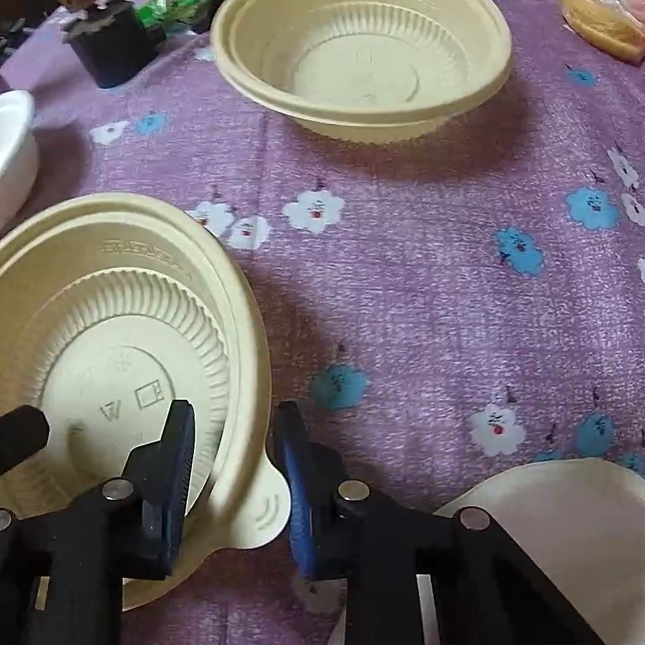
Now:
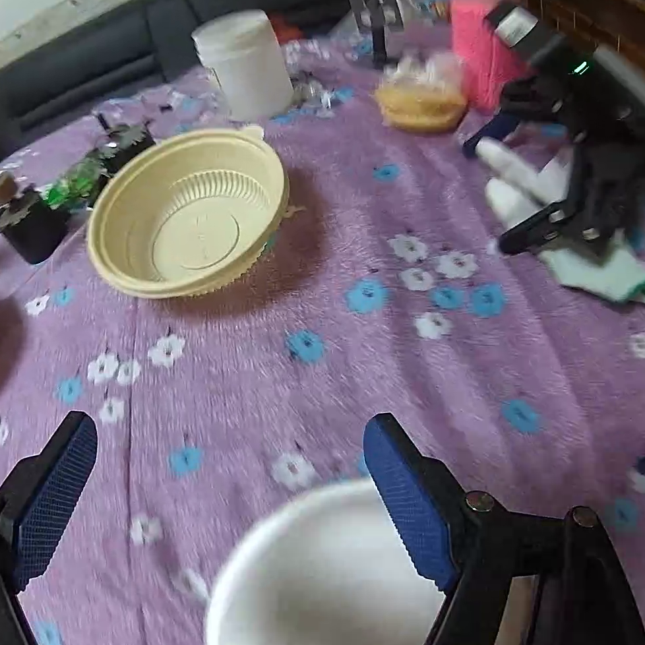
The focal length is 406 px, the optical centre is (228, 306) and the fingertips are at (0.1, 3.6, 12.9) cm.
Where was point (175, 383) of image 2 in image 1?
[328, 262]
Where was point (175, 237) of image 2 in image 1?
[328, 68]
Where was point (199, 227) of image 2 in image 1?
[361, 65]
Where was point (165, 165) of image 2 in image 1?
out of view
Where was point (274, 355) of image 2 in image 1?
[480, 251]
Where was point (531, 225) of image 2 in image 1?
out of view
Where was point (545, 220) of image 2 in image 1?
out of view
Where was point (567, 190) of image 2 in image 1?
out of view
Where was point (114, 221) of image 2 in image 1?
[249, 25]
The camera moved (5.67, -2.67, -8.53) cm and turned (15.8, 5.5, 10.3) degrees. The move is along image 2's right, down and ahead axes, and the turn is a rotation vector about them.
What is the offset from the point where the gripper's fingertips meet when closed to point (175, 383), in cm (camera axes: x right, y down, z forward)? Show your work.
In image 1: (328, 262)
Lens distortion: small
Without the rotation = (328, 262) rotated by (-15.8, -5.5, -10.3) degrees = (288, 360)
Shift in x = 288 − 175 = 113 px
Pixels from centre = 288 − 228 = 60 px
Depth = (focal length × move right − pixels from centre × move ahead) ÷ shift = (406 × 5.67 − 60 × (-8.53)) ÷ 113 = (2302.02 − (-511.8)) ÷ 113 = 2813.82 ÷ 113 = 24.9 cm
Right of the camera = (x − centre x) × depth ÷ focal length = (175 − 228) × 24.9 ÷ 406 = -3.3 cm
Down from the camera = (y − centre y) × depth ÷ focal length = (383 − 306) × 24.9 ÷ 406 = 4.7 cm
From the fingertips = (right, down, depth) − fingertips = (-3.3, 4.7, 24.9) − (0.1, 3.6, 12.9) = (-3.4, 1.1, 12.0) cm
Between the fingers? no
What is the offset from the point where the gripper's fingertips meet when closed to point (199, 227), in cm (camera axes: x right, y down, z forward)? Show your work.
In image 1: (361, 65)
Lens distortion: too large to triangulate
Depth by eye ≈ 30.9 cm
Right of the camera = (x − centre x) × depth ÷ focal length = (199 − 228) × 30.9 ÷ 406 = -2.2 cm
Down from the camera = (y − centre y) × depth ÷ focal length = (227 − 306) × 30.9 ÷ 406 = -6.0 cm
From the fingertips = (right, down, depth) − fingertips = (-2.2, -6.0, 30.9) − (0.1, 3.6, 12.9) = (-2.3, -9.6, 18.0) cm
Between the fingers? no
